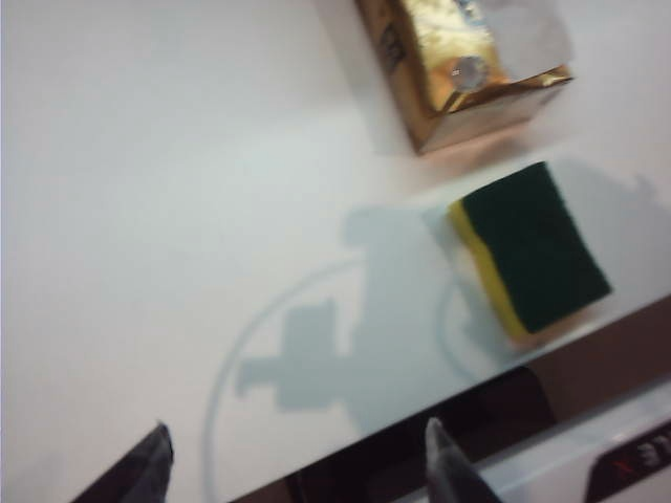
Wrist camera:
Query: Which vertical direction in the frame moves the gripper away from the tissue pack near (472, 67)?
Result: down
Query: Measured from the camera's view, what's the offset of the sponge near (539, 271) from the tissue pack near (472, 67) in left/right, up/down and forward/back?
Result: right 5.0 centimetres, then down 12.8 centimetres, then forward 1.9 centimetres
